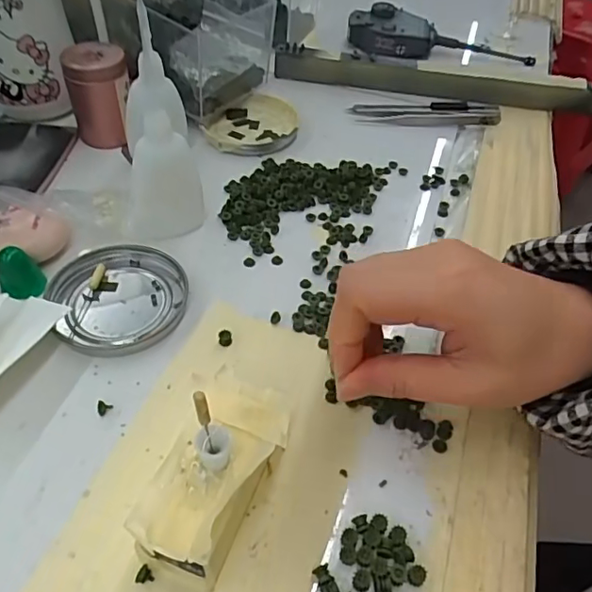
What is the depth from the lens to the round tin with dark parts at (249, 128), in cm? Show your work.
Opposite edges: (200, 126), (298, 126)
Actual size across the line of sight ~ 8.0 cm
Size in pixels = 298 - 200 = 98 px
Focal length ~ 550 px
Depth = focal length * actual size / size in pixels = 550 * 8.0 / 98 = 44.9 cm
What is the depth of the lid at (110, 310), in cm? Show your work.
Opposite edges: (43, 296), (188, 296)
Actual size across the line of sight ~ 8.5 cm
Size in pixels = 188 - 43 = 145 px
Depth = focal length * actual size / size in pixels = 550 * 8.5 / 145 = 32.2 cm
